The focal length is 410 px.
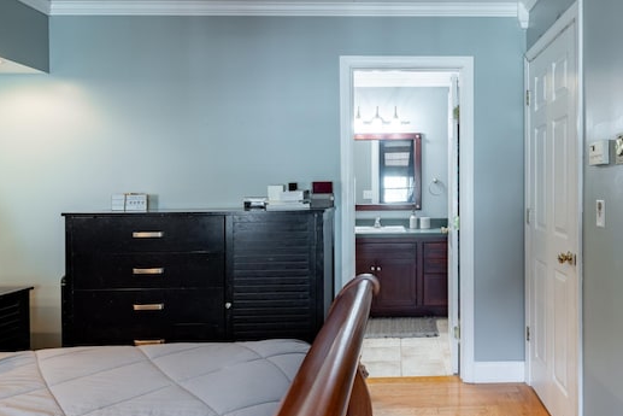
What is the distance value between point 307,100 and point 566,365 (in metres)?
2.14

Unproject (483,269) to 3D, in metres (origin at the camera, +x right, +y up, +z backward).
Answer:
(1.16, -0.41, -2.72)

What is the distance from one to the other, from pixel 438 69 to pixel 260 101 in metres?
1.23

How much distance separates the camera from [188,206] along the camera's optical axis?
109 inches

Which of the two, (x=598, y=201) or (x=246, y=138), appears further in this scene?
(x=246, y=138)

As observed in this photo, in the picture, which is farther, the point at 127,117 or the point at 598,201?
the point at 127,117

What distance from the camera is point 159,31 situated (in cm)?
273

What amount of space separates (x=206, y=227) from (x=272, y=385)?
1.30m

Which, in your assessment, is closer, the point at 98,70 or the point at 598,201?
the point at 598,201

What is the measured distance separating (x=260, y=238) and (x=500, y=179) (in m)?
1.64

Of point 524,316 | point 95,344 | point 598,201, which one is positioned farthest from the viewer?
point 524,316

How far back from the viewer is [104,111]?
9.09 ft

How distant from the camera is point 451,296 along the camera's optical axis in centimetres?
295

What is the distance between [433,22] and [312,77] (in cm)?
90

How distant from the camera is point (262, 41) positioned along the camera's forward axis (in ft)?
8.92

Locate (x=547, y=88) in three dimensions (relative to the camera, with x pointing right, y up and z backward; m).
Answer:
(1.36, 0.68, -2.25)

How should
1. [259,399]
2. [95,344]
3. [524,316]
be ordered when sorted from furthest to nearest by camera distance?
[524,316], [95,344], [259,399]

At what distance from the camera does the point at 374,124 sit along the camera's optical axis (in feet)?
14.4

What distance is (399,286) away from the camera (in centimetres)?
395

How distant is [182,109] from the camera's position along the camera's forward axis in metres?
2.76

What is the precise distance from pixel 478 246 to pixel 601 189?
1.08 m

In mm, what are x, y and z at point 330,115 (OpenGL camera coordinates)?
(133, 634, -2729)

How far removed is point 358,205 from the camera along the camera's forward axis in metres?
4.43
